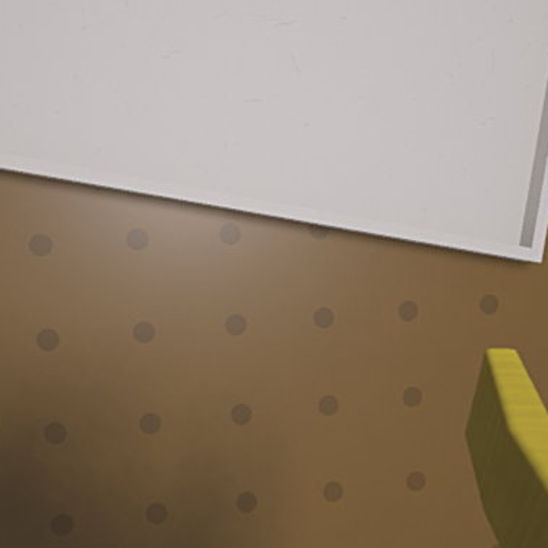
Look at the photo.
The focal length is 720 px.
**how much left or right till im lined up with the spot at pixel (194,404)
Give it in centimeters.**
3.4 to the left

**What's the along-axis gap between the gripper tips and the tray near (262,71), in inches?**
10.0

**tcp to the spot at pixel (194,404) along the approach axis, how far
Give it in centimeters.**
15.8

